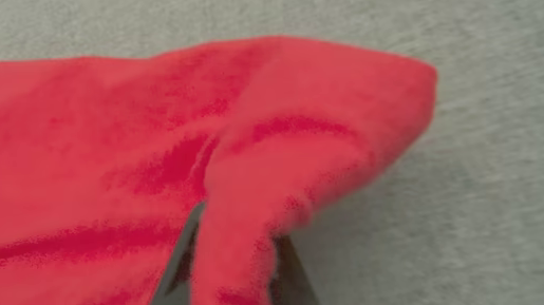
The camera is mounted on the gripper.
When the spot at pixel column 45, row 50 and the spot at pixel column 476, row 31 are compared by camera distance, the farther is the spot at pixel column 45, row 50.
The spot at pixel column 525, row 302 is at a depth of 0.100 m.
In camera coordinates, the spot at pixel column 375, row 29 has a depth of 0.146 m.
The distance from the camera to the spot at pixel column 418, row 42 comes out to 0.139 m.
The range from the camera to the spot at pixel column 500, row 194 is 0.112 m.
